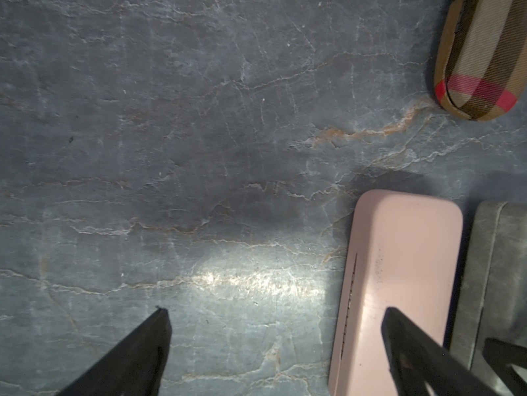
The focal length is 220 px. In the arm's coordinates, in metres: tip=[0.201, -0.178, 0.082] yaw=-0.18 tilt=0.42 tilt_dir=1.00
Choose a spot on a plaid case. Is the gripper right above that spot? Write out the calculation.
Plaid case: pixel (493, 58)
Spot straight below the gripper: (254, 260)
Gap right in the picture ≈ 0.147 m
Gap up in the picture ≈ 0.126 m
Picture right, in the arm's axes = (cos(yaw), sin(yaw)) = (cos(-0.18), sin(-0.18)) = (0.984, -0.179)
Picture up, in the arm's axes = (-sin(yaw), cos(yaw)) = (0.179, 0.984)
Move = gap right × picture right + gap up × picture up = 0.147 × (0.984, -0.179) + 0.126 × (0.179, 0.984) = (0.167, 0.098) m
Target = tip + move = (0.201, -0.178) + (0.167, 0.098) = (0.368, -0.080) m
Distance to move = √(0.167² + 0.098²) = 0.194 m
Lined up (within 0.02 m)? 0.194 ≥ 0.02, so no
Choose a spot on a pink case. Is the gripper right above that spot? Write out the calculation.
Pink case: pixel (397, 256)
Spot straight below the gripper: (254, 260)
Gap right in the picture ≈ 0.090 m
Gap up in the picture ≈ 0.009 m
Picture right, in the arm's axes = (cos(yaw), sin(yaw)) = (cos(-0.18), sin(-0.18)) = (0.984, -0.179)
Picture up, in the arm's axes = (-sin(yaw), cos(yaw)) = (0.179, 0.984)
Move = gap right × picture right + gap up × picture up = 0.090 × (0.984, -0.179) + 0.009 × (0.179, 0.984) = (0.090, -0.007) m
Target = tip + move = (0.201, -0.178) + (0.090, -0.007) = (0.291, -0.185) m
Distance to move = √(0.090² + (-0.007)²) = 0.090 m
Lined up (within 0.02 m)? 0.090 ≥ 0.02, so no
